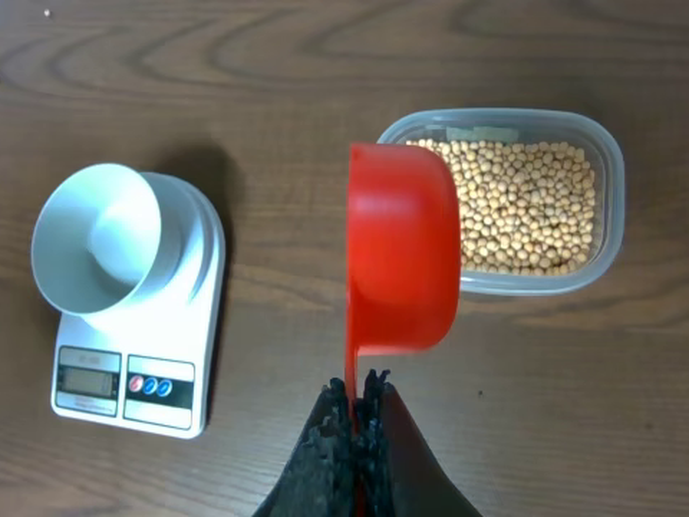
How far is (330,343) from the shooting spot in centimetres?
37.9

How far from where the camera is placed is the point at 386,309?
98 mm

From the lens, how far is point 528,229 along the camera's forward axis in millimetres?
307

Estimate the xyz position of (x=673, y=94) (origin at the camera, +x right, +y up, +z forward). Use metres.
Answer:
(0.252, 0.126, 0.352)

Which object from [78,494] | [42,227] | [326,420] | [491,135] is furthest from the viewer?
[78,494]

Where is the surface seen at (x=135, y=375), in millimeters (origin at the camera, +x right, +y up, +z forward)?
(-178, -100, 396)

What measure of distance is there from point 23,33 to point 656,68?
655 mm

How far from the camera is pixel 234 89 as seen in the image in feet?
1.475

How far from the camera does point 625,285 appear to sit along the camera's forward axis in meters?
0.335

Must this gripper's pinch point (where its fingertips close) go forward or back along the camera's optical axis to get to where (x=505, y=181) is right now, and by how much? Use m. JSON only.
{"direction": "forward", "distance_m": 0.220}

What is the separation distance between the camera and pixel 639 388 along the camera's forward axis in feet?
1.047

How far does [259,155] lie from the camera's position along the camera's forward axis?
0.429 m

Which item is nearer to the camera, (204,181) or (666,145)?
(666,145)

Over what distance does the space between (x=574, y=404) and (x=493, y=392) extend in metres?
0.056

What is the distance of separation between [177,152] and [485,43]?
30.0 centimetres

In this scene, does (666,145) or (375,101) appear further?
(375,101)

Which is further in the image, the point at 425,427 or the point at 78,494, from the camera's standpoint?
the point at 78,494

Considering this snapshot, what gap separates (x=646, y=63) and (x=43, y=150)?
0.578m

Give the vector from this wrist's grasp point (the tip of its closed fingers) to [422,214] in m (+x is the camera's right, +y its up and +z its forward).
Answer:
(0.017, 0.044, 0.003)

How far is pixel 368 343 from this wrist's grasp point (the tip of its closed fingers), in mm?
18

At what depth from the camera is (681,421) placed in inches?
12.18

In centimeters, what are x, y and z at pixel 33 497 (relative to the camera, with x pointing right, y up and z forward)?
(-28.3, -21.8, 42.1)

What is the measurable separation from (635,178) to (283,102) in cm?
30.1

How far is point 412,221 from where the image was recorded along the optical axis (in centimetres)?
9.8

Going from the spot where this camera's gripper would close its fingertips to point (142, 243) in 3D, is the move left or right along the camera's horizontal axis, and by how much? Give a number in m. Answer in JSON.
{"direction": "left", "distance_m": 0.171}

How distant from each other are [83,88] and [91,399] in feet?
1.075

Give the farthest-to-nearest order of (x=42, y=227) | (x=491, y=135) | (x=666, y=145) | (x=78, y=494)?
(x=78, y=494), (x=42, y=227), (x=666, y=145), (x=491, y=135)
